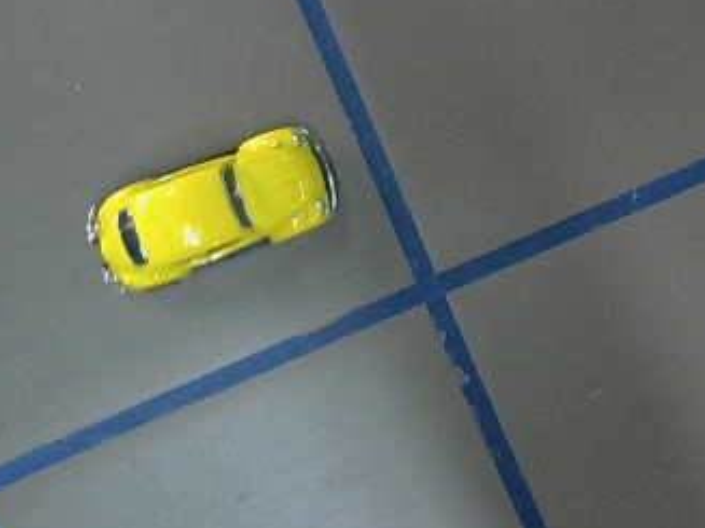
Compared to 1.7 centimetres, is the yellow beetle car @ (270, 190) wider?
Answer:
yes
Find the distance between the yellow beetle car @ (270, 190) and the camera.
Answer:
Looks like 39.4 centimetres.
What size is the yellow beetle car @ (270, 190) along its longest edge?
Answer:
Probably 10.0 centimetres.
